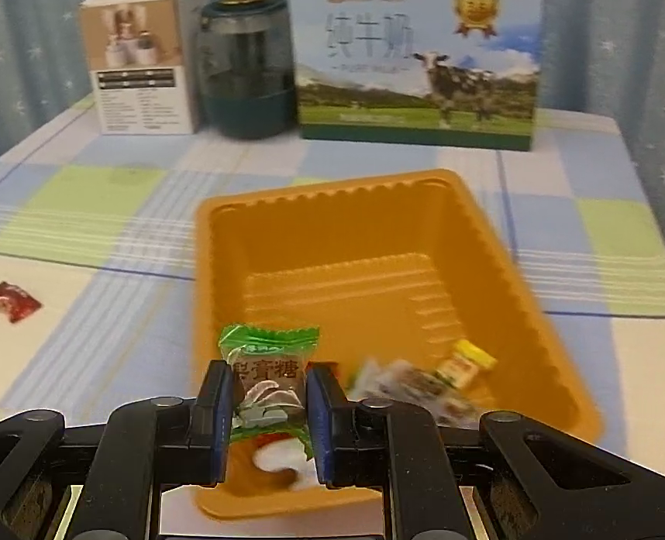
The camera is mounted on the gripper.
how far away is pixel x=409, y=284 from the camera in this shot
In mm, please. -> 467 millimeters
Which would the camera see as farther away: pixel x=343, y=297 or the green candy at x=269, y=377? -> pixel x=343, y=297
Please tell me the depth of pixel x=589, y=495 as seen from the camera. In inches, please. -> 2.6 inches
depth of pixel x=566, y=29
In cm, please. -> 71.5 centimeters
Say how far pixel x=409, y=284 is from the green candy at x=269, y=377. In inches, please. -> 13.2 inches
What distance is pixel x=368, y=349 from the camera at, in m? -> 0.417 meters
